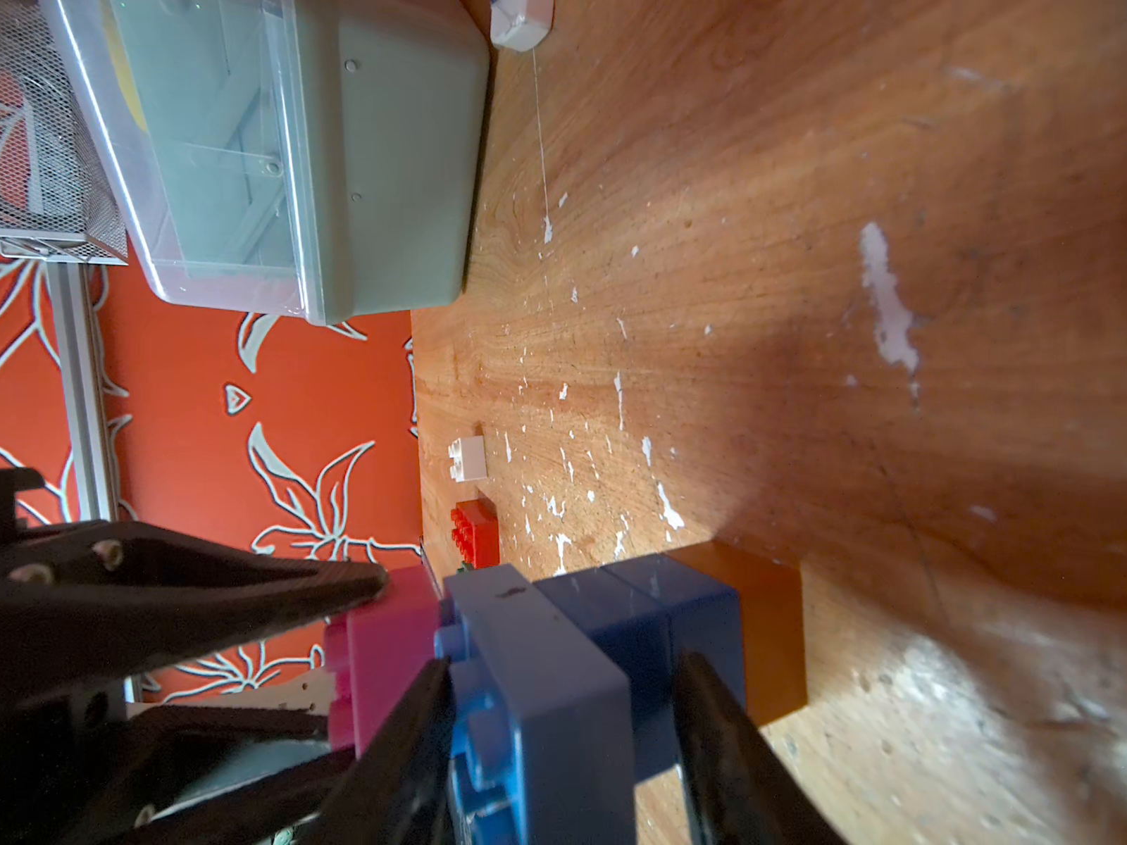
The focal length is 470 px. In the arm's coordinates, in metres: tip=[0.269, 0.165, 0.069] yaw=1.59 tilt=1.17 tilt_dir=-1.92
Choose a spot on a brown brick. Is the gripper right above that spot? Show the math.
Brown brick: at (771, 629)
Spot straight below the gripper: (710, 638)
Gap right in the image ~ 0.005 m
Gap up in the image ~ 0.001 m
Image right, in the arm's axes = (cos(yaw), sin(yaw)) = (cos(1.59), sin(1.59)) = (-0.019, 1.000)
Image up, in the arm's axes = (-sin(yaw), cos(yaw)) = (-1.000, -0.019)
Move = gap right * image right + gap up * image up = 0.005 * (-0.019, 1.000) + 0.001 * (-1.000, -0.019) = (-0.001, 0.005) m
Target = tip + move = (0.269, 0.165) + (-0.001, 0.005) = (0.268, 0.170) m
Length of the move = sqrt((-0.001)**2 + 0.005**2) = 0.005 m
Lined up (within 0.02 m)? 0.005 < 0.02, so yes
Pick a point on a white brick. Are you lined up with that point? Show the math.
White brick: at (466, 459)
Spot straight below the gripper: (710, 638)
Gap right in the image ~ -0.287 m
Gap up in the image ~ -0.019 m, ignoring height (the point only appears above the landing spot because of the viewpoint)
Image right, in the arm's axes = (cos(yaw), sin(yaw)) = (cos(1.59), sin(1.59)) = (-0.019, 1.000)
Image up, in the arm's axes = (-sin(yaw), cos(yaw)) = (-1.000, -0.019)
Move = gap right * image right + gap up * image up = -0.287 * (-0.019, 1.000) + (-0.019) * (-1.000, -0.019) = (0.024, -0.287) m
Target = tip + move = (0.269, 0.165) + (0.024, -0.287) = (0.293, -0.122) m
Length of the move = sqrt(0.024**2 + (-0.287)**2) = 0.288 m
Lined up (within 0.02 m)? 0.288 >= 0.02, so no
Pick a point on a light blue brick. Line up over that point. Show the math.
Light blue brick: at (541, 716)
Spot straight below the gripper: (710, 638)
Gap right in the image ~ 0.021 m, ignoring height (the point only appears left of the landing spot because of the viewpoint)
Gap up in the image ~ 0.012 m, ignoring height (the point only appears below the landing spot because of the viewpoint)
Image right, in the arm's axes = (cos(yaw), sin(yaw)) = (cos(1.59), sin(1.59)) = (-0.019, 1.000)
Image up, in the arm's axes = (-sin(yaw), cos(yaw)) = (-1.000, -0.019)
Move = gap right * image right + gap up * image up = 0.021 * (-0.019, 1.000) + 0.012 * (-1.000, -0.019) = (-0.012, 0.021) m
Target = tip + move = (0.269, 0.165) + (-0.012, 0.021) = (0.257, 0.186) m
Length of the move = sqrt((-0.012)**2 + 0.021**2) = 0.024 m
Lined up before the move (within 0.02 m)? 0.024 >= 0.02, so no
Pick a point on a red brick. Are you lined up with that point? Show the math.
Red brick: at (477, 531)
Spot straight below the gripper: (710, 638)
Gap right in the image ~ -0.259 m
Gap up in the image ~ -0.065 m, ignoring height (the point only appears above the landing spot because of the viewpoint)
Image right, in the arm's axes = (cos(yaw), sin(yaw)) = (cos(1.59), sin(1.59)) = (-0.019, 1.000)
Image up, in the arm's axes = (-sin(yaw), cos(yaw)) = (-1.000, -0.019)
Move = gap right * image right + gap up * image up = -0.259 * (-0.019, 1.000) + (-0.065) * (-1.000, -0.019) = (0.070, -0.258) m
Target = tip + move = (0.269, 0.165) + (0.070, -0.258) = (0.339, -0.093) m
Length of the move = sqrt(0.070**2 + (-0.258)**2) = 0.267 m
Lined up (within 0.02 m)? 0.267 >= 0.02, so no
